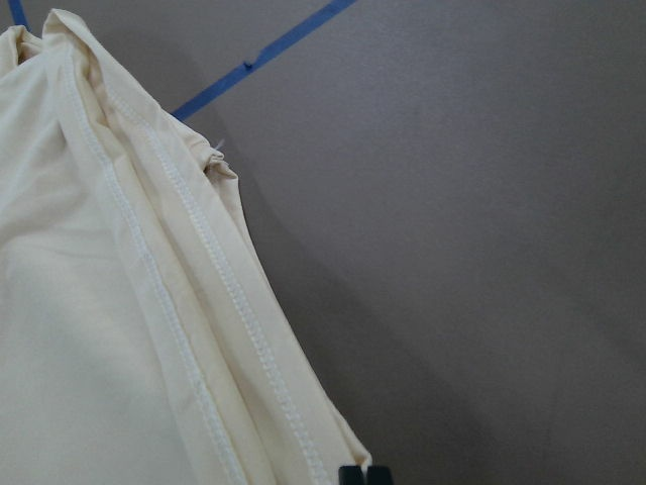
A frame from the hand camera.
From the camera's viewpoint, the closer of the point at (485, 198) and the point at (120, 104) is the point at (485, 198).
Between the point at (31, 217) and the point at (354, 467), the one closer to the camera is the point at (354, 467).
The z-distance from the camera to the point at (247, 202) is 0.245 m.
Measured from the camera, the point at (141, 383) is 0.214 m away.
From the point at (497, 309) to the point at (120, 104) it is 0.212 m.
